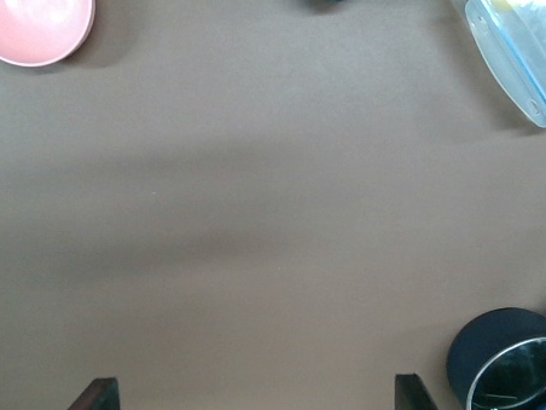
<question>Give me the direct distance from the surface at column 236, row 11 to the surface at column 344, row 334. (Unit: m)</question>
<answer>0.414 metres</answer>
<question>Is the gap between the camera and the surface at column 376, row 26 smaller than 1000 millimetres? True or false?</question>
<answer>true</answer>
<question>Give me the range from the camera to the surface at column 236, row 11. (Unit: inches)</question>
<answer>20.3 inches</answer>
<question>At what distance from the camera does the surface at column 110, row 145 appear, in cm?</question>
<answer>54.9 centimetres</answer>
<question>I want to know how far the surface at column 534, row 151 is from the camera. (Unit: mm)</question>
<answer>548 millimetres</answer>
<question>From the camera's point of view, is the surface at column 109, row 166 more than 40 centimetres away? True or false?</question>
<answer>true</answer>
